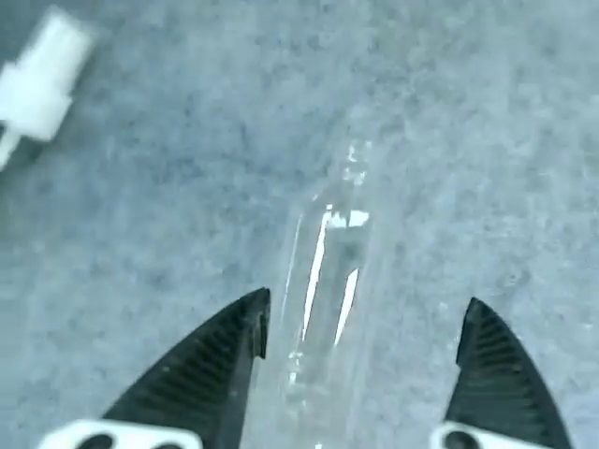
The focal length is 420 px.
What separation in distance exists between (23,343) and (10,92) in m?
0.101

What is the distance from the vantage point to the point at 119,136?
6.39 inches

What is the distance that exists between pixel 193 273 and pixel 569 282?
16.2 centimetres

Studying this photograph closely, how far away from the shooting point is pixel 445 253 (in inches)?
7.07

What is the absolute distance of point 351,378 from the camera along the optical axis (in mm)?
189

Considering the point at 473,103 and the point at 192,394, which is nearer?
the point at 192,394

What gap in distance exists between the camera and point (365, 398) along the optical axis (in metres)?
0.191

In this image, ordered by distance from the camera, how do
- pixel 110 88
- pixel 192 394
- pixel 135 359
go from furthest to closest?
pixel 135 359 → pixel 110 88 → pixel 192 394

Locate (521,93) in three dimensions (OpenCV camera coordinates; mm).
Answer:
(85, -53, 170)

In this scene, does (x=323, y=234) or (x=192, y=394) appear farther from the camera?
(x=323, y=234)

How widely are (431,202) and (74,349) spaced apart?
161 mm

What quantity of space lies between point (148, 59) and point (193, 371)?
120mm

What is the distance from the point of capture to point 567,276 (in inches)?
7.28

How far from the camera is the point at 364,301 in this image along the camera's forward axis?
0.182 m

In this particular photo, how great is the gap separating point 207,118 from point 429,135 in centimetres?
8.8

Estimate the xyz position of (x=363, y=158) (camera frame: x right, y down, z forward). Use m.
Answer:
(0.022, -0.027, 0.170)

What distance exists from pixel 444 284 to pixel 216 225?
0.327 ft

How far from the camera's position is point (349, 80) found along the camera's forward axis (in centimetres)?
16.4

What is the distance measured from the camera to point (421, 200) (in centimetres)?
17.5

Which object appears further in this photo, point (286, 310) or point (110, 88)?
point (286, 310)

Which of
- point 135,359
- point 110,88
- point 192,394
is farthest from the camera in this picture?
point 135,359

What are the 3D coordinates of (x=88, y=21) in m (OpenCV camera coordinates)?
(-0.081, -0.074, 0.154)

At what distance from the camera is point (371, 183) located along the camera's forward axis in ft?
0.565
